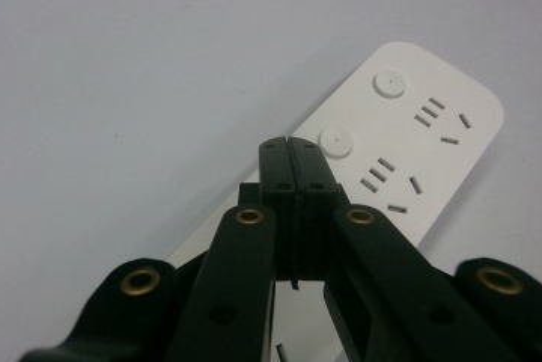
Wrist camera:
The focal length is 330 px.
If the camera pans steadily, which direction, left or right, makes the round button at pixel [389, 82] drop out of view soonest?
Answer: left
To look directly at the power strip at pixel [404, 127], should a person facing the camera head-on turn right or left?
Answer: left
